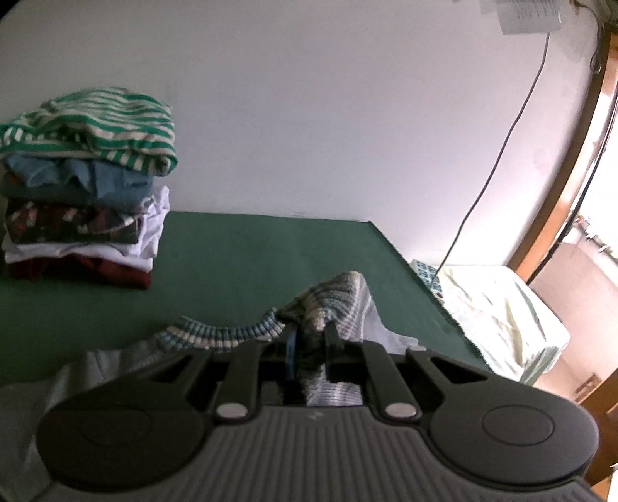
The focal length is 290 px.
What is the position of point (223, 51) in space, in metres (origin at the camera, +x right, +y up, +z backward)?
(-0.151, 0.326, -0.352)

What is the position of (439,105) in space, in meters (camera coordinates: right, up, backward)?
(0.258, 0.325, -0.513)

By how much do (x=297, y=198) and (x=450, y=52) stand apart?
1.493 ft

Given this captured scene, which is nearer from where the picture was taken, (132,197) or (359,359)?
(359,359)

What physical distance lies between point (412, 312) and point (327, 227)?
265 millimetres

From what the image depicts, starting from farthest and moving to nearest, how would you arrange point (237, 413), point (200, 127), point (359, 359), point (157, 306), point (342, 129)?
point (342, 129) > point (200, 127) > point (157, 306) > point (359, 359) > point (237, 413)

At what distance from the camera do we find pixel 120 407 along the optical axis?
51 millimetres

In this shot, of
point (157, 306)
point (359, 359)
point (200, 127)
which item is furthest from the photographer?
point (200, 127)

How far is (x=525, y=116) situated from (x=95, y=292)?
1011mm

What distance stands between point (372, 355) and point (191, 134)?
1.533ft

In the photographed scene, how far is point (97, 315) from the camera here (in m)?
0.26

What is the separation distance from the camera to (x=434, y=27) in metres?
0.39

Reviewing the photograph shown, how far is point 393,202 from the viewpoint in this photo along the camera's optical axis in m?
0.63

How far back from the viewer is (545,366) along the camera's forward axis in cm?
67.7

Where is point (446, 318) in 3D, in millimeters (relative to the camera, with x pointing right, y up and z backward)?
(233, -112, -482)

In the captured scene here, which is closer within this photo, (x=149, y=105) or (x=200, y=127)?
(x=149, y=105)

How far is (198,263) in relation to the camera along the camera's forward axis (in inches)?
15.94

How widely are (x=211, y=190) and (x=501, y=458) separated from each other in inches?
21.21

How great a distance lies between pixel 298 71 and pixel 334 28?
0.10 metres

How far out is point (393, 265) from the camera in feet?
1.92

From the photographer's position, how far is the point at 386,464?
43mm

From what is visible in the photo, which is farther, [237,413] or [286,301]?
[286,301]

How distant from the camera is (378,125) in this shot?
1.684 feet
